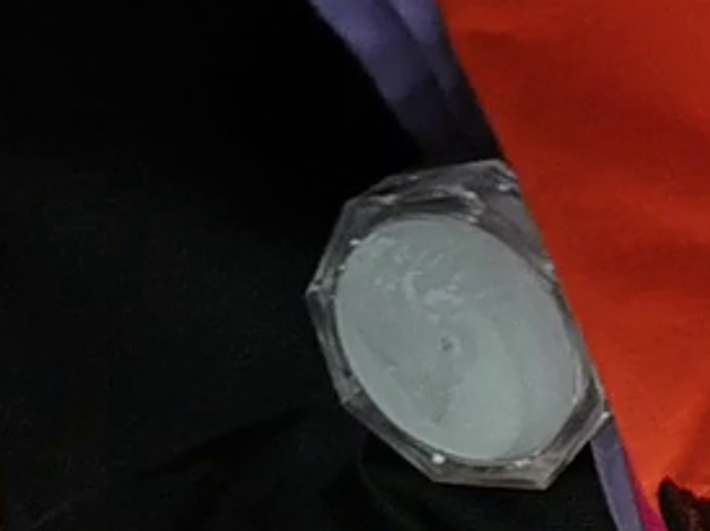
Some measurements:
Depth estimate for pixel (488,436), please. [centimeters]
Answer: approximately 17.3 centimeters
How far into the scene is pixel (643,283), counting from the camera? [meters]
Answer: approximately 0.131 meters
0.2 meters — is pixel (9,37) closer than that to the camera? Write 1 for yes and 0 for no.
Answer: 1
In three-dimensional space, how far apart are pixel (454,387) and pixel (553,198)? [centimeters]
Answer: approximately 5.2 centimeters
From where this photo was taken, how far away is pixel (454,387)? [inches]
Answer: approximately 6.8 inches
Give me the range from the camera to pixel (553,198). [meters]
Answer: approximately 0.135 meters
